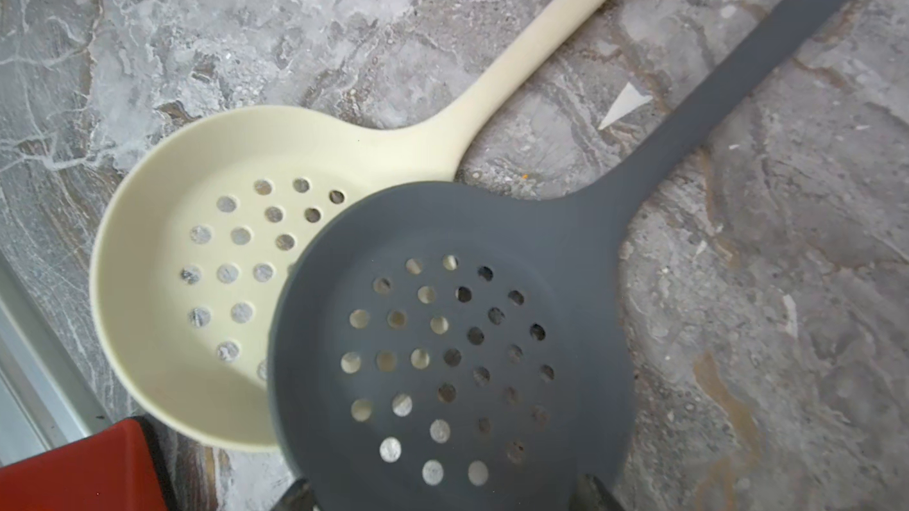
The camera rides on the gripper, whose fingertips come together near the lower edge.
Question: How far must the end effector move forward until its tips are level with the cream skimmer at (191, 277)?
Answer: Approx. 6 centimeters.

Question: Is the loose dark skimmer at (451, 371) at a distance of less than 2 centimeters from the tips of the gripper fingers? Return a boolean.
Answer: False

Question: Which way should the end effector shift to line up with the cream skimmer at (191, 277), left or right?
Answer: The cream skimmer at (191, 277)? left.

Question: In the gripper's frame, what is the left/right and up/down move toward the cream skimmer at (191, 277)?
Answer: Go 8 centimeters left and 2 centimeters up.

